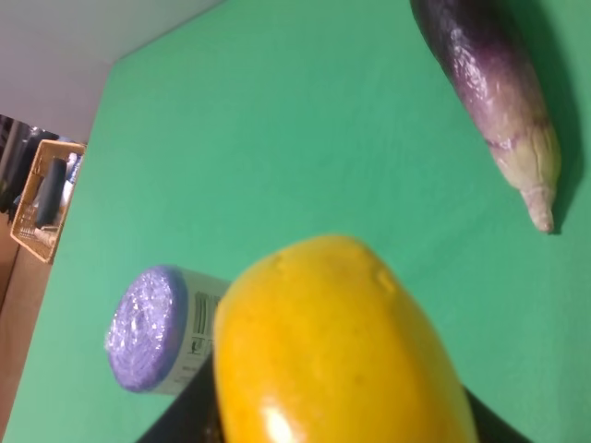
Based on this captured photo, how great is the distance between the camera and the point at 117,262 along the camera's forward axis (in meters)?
0.571

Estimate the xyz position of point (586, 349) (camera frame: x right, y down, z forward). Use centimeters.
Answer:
(11.7, 4.9, 22.3)

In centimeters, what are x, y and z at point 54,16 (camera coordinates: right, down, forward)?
(-29.1, -25.8, 68.7)

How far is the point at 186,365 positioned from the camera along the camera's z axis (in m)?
0.260

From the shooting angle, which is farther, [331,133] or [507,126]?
[331,133]

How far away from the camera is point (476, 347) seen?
25.7 centimetres

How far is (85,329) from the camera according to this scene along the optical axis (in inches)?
22.95

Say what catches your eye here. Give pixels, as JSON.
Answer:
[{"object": "banana", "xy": [337, 354]}]

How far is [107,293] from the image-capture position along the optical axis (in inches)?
22.33

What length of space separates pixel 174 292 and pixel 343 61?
0.703 feet

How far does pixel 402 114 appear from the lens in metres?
0.333

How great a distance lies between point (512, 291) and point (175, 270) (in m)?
0.158

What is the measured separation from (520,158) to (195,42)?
1.421 feet

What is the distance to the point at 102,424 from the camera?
0.495 metres

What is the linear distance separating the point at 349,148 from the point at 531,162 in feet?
0.454

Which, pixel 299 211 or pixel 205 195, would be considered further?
pixel 205 195

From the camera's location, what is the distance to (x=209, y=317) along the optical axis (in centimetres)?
26.7

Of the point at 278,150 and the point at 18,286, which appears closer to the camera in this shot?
the point at 278,150
